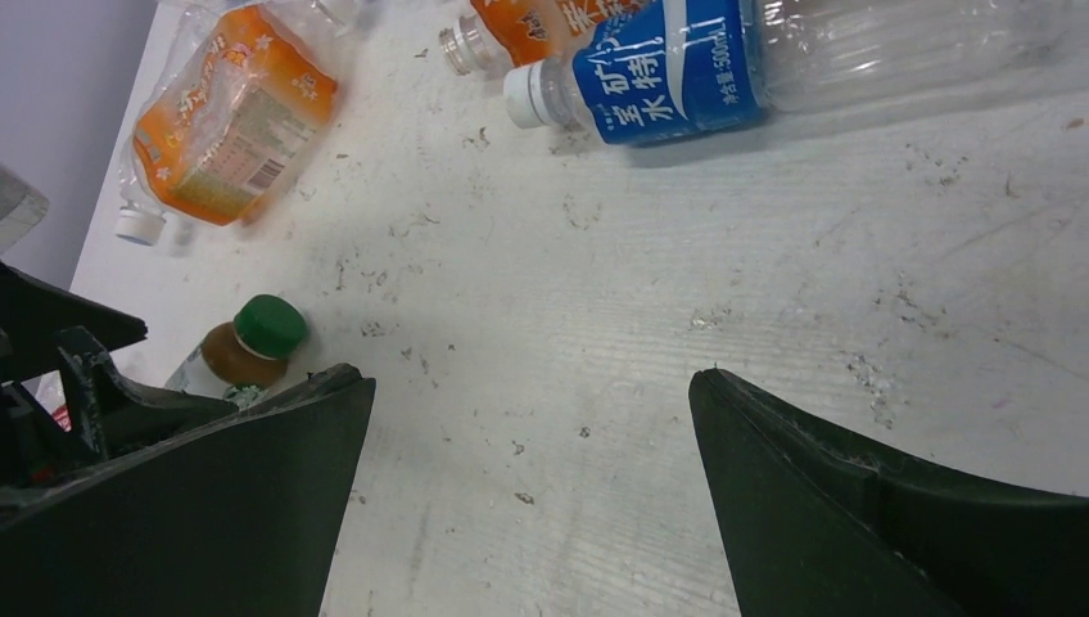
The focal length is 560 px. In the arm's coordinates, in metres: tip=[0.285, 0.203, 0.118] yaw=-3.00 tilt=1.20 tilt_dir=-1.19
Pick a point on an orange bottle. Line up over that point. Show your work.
Orange bottle: at (515, 31)
Going straight down, the gripper lands at: (665, 408)
Error right in the picture ≈ -0.059 m
Error up in the picture ≈ 0.196 m
Picture right, in the arm's axes = (cos(yaw), sin(yaw)) = (cos(-3.00), sin(-3.00)) = (-0.990, -0.141)
Picture up, in the arm's axes = (-sin(yaw), cos(yaw)) = (0.141, -0.990)
Move = error right × picture right + error up × picture up = -0.059 × (-0.990, -0.141) + 0.196 × (0.141, -0.990) = (0.086, -0.186) m
Goal = tip + move = (0.285, 0.203) + (0.086, -0.186) = (0.371, 0.017) m
Length of the move = √(0.086² + (-0.186)²) = 0.205 m
Lined up before moving (within 0.02 m)? 0.205 ≥ 0.02, so no
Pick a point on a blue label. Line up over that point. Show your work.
Blue label: at (663, 63)
Going straight down, the gripper lands at: (665, 408)
Error right in the picture ≈ 0.025 m
Error up in the picture ≈ 0.128 m
Picture right, in the arm's axes = (cos(yaw), sin(yaw)) = (cos(-3.00), sin(-3.00)) = (-0.990, -0.141)
Picture up, in the arm's axes = (-sin(yaw), cos(yaw)) = (0.141, -0.990)
Move = error right × picture right + error up × picture up = 0.025 × (-0.990, -0.141) + 0.128 × (0.141, -0.990) = (-0.007, -0.130) m
Goal = tip + move = (0.285, 0.203) + (-0.007, -0.130) = (0.278, 0.073) m
Length of the move = √((-0.007)² + (-0.130)²) = 0.130 m
Lined up before moving (within 0.02 m)? 0.130 ≥ 0.02, so no
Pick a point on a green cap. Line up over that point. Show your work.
Green cap: at (270, 324)
Going straight down, the gripper lands at: (665, 408)
Error right in the picture ≈ -0.234 m
Error up in the picture ≈ 0.057 m
Picture right, in the arm's axes = (cos(yaw), sin(yaw)) = (cos(-3.00), sin(-3.00)) = (-0.990, -0.141)
Picture up, in the arm's axes = (-sin(yaw), cos(yaw)) = (0.141, -0.990)
Move = error right × picture right + error up × picture up = -0.234 × (-0.990, -0.141) + 0.057 × (0.141, -0.990) = (0.240, -0.023) m
Goal = tip + move = (0.285, 0.203) + (0.240, -0.023) = (0.525, 0.180) m
Length of the move = √(0.240² + (-0.023)²) = 0.241 m
Lined up before moving (within 0.02 m)? 0.241 ≥ 0.02, so no
